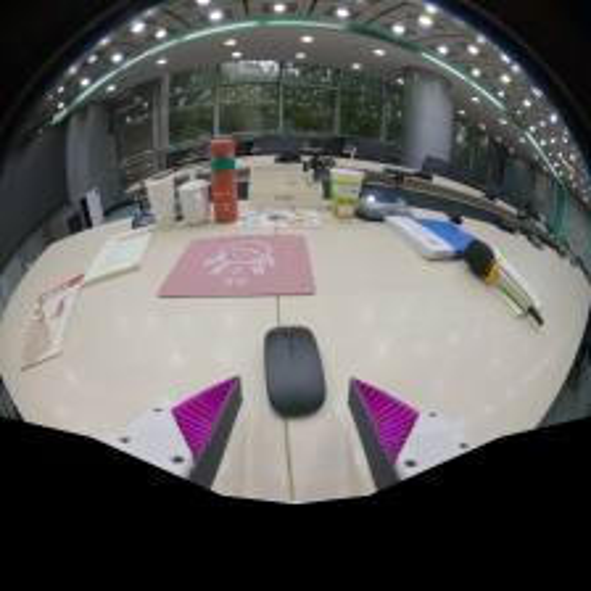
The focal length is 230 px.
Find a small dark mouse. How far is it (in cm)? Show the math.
Location: (294, 373)
Edge pixels: (267, 372), (323, 372)
Apparent span = 323 - 267 = 56 px
Actual span ≈ 5.4 cm
Distance = focal length · actual span / apparent span = 230 · 5.4 / 56 = 22.2 cm
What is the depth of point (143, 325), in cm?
28.2
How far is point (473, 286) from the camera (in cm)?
38.0
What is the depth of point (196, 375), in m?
0.230
